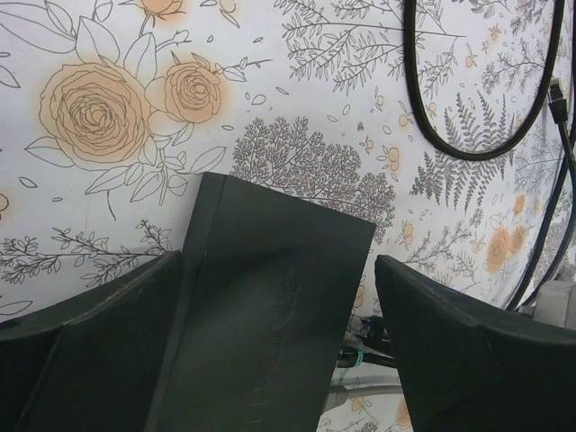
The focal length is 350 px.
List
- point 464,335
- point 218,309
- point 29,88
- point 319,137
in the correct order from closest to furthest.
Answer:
point 464,335
point 29,88
point 218,309
point 319,137

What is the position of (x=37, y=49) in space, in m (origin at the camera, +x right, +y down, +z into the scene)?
(-0.087, -0.061, 0.124)

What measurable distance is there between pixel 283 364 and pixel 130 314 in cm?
10.5

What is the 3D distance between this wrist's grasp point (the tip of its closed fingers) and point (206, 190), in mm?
45

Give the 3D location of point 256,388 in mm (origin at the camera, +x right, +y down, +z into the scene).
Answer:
(-12, 84, 174)

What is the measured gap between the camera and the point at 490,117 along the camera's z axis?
30.1cm

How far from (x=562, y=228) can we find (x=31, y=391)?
1.818 feet

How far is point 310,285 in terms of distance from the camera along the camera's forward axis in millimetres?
183

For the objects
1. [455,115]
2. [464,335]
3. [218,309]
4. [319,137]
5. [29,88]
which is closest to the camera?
[464,335]

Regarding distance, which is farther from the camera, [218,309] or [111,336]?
[218,309]

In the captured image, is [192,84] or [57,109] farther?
[192,84]

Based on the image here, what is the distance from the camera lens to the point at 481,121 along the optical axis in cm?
29.4

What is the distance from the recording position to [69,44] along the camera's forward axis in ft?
0.42

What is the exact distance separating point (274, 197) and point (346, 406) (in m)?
0.18

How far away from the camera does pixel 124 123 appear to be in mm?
144

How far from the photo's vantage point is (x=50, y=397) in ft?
0.22

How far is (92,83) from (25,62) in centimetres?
2.1

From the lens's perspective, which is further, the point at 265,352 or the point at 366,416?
the point at 366,416

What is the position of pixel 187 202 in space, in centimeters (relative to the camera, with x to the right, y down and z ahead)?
(-4.3, -0.8, 16.4)

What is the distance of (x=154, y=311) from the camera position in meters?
0.12

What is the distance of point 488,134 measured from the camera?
0.994ft

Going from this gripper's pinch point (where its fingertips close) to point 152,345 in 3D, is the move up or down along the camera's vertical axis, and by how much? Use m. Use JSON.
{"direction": "down", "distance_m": 0.024}

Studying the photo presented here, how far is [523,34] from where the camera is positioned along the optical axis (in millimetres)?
308

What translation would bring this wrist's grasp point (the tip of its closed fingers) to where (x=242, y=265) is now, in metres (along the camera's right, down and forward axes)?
(-0.016, 0.003, 0.009)

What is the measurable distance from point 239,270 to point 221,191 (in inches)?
1.44

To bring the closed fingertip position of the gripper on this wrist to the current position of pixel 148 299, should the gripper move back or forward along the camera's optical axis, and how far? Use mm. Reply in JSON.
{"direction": "back", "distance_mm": 37}

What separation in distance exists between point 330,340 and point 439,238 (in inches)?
5.73
